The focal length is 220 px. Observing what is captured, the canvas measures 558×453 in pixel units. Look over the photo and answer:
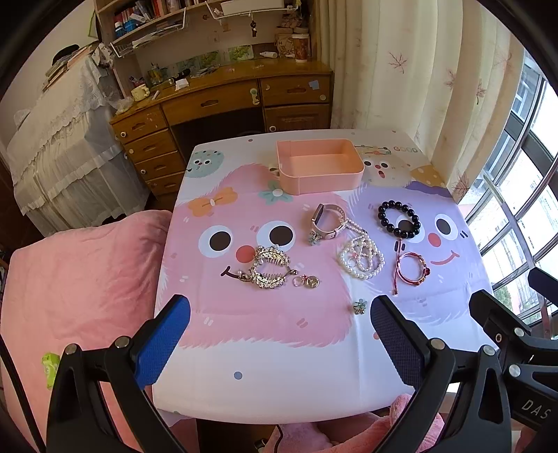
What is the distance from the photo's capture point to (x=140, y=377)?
0.06 m

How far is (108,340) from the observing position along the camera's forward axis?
39.9cm

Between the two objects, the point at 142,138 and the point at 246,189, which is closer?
the point at 246,189

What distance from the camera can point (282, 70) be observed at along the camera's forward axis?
2.567 ft

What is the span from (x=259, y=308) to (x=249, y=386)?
4.89 inches

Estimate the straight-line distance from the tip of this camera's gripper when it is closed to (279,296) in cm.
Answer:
20.2

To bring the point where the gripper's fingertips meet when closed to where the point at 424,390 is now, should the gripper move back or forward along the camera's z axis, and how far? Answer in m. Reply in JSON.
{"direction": "back", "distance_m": 0.088}

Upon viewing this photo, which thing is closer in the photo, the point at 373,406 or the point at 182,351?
the point at 373,406

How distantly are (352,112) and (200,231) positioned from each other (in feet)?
2.42

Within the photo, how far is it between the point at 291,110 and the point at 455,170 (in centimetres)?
81.6

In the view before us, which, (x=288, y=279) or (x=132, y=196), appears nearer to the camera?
(x=288, y=279)

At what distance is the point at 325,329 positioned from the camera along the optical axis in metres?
0.29

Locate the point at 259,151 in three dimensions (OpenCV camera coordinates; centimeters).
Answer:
(-4.6, -22.0, 52.3)

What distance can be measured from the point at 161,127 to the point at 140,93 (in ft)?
0.91

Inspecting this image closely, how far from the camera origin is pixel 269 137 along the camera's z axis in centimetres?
55.3

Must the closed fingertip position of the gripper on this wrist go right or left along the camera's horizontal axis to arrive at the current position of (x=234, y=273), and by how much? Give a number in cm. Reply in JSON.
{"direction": "left", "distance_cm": 7.1}

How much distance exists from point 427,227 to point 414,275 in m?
0.12

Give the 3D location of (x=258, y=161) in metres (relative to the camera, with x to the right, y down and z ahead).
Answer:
(-0.047, -0.183, 0.499)

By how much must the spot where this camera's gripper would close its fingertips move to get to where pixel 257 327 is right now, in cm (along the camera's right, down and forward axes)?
(-3.0, 10.2, 17.0)

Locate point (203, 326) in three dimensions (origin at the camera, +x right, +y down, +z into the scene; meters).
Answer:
(-0.118, 0.143, 0.305)

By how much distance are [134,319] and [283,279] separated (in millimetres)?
441

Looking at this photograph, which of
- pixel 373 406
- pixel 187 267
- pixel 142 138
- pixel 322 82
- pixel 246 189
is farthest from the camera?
pixel 142 138

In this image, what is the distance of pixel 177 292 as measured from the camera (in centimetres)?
33.9

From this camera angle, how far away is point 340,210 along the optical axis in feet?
1.27

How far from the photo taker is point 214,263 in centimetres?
36.3

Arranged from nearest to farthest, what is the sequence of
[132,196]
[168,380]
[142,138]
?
[168,380] → [142,138] → [132,196]

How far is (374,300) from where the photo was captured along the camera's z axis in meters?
0.10
